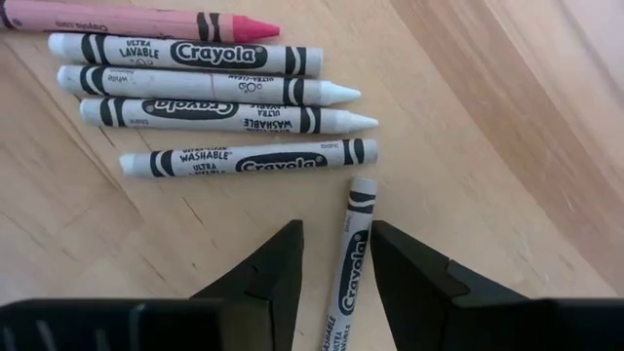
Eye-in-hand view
To aim at the pink-red crayon at <35, 16>, where should the TCP go, across and up or down (cm)? left 9.1 cm, then up 6.7 cm
To aim at the silvery grey crayon at <96, 49>, where should the TCP go, across and up or down (cm)? left 7.4 cm, then up 5.9 cm
In the direction the gripper is pointing, how far off is the pink-red crayon at <35, 16> (cm)? 0.6 cm
